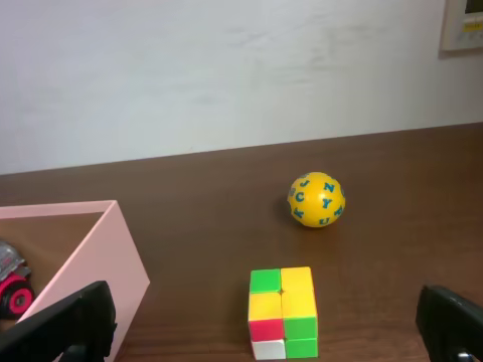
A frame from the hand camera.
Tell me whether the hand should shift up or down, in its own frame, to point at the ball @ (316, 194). To aim directly at the ball @ (316, 194), the end effector must shift, in its own frame, down.
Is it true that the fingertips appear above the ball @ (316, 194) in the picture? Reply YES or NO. NO.
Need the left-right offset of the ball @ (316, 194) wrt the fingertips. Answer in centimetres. Roughly 4.9 centimetres to the right for the ball @ (316, 194).
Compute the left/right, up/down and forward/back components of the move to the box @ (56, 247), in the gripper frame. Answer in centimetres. In gripper coordinates, the offset from the fingertips to the box @ (56, 247) is 20.1 centimetres to the left, 11.3 centimetres down and 17.6 centimetres forward.
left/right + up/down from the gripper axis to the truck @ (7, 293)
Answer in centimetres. The alignment correction needed for the truck @ (7, 293) in gripper coordinates is 23.0 centimetres to the left and 13.7 centimetres down.
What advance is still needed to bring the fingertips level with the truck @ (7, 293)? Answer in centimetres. 14.3 centimetres along the approach axis.
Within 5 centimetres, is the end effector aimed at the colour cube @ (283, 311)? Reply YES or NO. NO
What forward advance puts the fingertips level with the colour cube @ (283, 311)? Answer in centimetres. About 10.2 centimetres.
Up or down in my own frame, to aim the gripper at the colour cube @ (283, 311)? To aim directly at the colour cube @ (283, 311), the end effector must shift, in its own frame, down.
